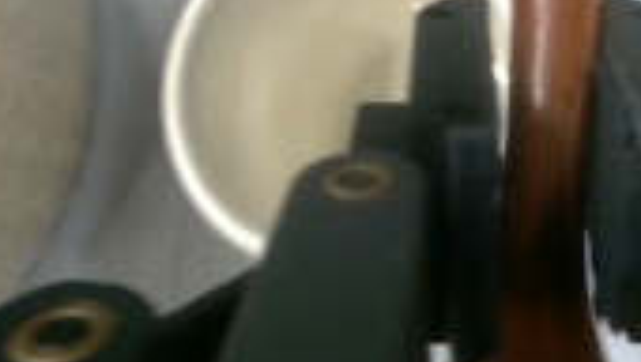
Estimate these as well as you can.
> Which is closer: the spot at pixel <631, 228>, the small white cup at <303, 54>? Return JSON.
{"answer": "spot at pixel <631, 228>"}
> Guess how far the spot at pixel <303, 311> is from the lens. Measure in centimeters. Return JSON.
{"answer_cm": 6.3}
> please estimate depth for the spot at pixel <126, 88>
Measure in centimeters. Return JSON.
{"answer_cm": 23.5}
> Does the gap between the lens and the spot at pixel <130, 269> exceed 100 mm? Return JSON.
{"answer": true}
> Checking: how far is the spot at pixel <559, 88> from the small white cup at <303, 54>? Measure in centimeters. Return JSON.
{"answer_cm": 8.9}
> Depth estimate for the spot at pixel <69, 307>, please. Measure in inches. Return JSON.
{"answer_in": 2.7}
